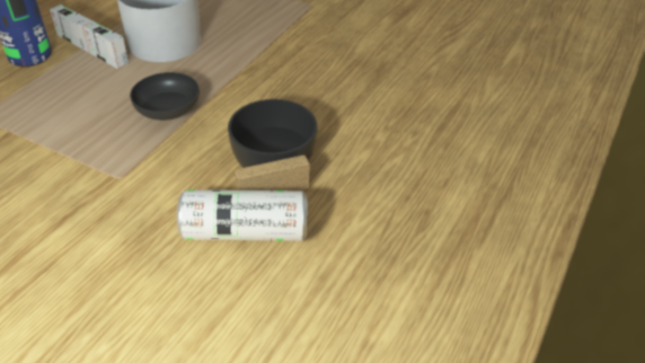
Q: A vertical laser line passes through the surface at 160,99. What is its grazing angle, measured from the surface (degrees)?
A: 89
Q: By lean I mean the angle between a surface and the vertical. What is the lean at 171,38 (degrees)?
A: 2
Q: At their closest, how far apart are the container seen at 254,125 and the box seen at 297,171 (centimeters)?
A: 0.5
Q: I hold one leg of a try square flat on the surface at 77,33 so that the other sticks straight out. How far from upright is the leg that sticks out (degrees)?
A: 90
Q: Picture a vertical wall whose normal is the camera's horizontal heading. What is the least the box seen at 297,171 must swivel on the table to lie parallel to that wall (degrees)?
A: 20
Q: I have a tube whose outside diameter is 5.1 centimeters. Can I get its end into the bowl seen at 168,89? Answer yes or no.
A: yes
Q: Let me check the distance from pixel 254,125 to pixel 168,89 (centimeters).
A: 14.9
